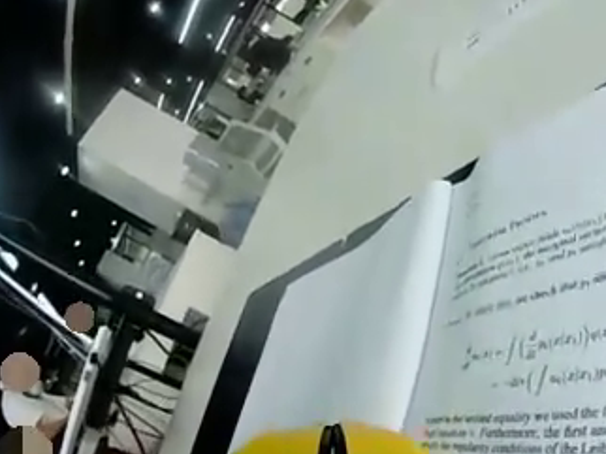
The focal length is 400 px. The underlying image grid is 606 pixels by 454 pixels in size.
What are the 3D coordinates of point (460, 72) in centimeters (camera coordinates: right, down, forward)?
(10.2, -10.4, 23.5)

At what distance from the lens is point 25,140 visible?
334.3 cm

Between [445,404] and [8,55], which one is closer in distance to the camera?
[445,404]

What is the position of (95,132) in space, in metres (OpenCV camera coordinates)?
(-2.501, -1.159, 4.233)

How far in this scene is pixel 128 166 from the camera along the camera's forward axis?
418.0 centimetres

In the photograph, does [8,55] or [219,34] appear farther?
[219,34]

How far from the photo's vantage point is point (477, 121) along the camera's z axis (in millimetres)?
187

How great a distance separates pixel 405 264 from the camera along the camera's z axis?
0.17 meters

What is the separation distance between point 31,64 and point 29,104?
0.46 m

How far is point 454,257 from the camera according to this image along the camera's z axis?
0.439ft

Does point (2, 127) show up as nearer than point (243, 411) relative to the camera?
No

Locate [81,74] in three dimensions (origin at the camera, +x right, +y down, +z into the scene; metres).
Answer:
(-2.414, -1.689, 3.630)

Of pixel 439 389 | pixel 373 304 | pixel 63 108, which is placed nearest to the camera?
pixel 439 389

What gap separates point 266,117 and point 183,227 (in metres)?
1.97

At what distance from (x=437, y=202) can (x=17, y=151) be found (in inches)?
174.69

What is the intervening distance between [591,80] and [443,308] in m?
0.11

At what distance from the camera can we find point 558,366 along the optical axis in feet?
0.25

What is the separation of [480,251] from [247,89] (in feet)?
15.66

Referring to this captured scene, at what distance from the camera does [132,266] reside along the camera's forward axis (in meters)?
4.83

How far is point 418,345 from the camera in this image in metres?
0.13

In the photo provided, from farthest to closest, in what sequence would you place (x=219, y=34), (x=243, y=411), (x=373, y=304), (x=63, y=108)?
1. (x=219, y=34)
2. (x=63, y=108)
3. (x=243, y=411)
4. (x=373, y=304)

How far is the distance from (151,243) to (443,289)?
509.1 cm

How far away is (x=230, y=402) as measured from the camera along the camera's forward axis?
11.78 inches
